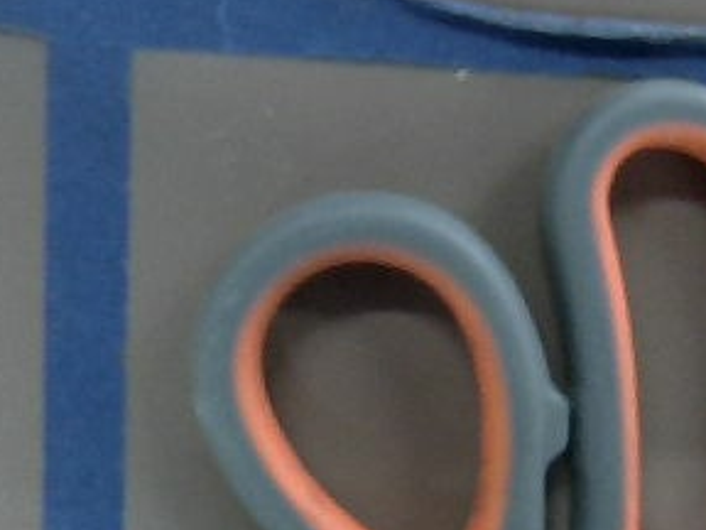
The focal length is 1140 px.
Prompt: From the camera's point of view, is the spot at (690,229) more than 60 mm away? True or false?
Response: True.

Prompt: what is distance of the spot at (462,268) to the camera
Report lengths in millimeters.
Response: 137 mm.

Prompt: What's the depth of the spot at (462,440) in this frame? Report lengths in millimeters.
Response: 143 mm.

